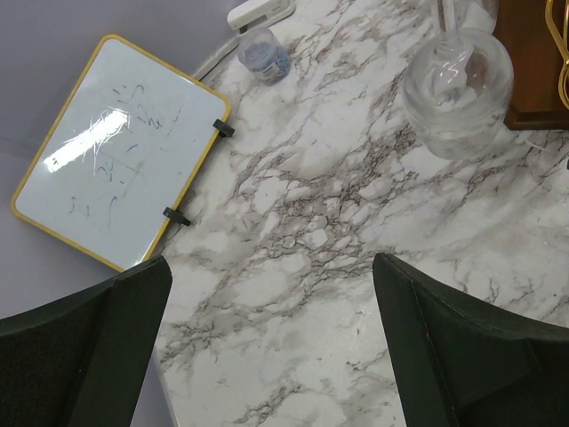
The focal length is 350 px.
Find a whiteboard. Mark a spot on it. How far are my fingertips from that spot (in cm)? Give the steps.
Where the fingertips would meet: pixel (270, 261), depth ≈ 14.9 cm
Whiteboard: pixel (133, 133), depth ≈ 50.5 cm
Ahead = object depth - fingertip depth = 50.5 - 14.9 = 35.6 cm
Right of the fingertips ≈ -21.7 cm
Down from the fingertips ≈ -14.1 cm
Total distance = √(ahead² + right² + down²) = √(35.6² + (-21.7)² + (-14.1)²) = 44.0 cm
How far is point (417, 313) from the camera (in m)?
0.102
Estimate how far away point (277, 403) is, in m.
0.403
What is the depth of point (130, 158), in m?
0.506
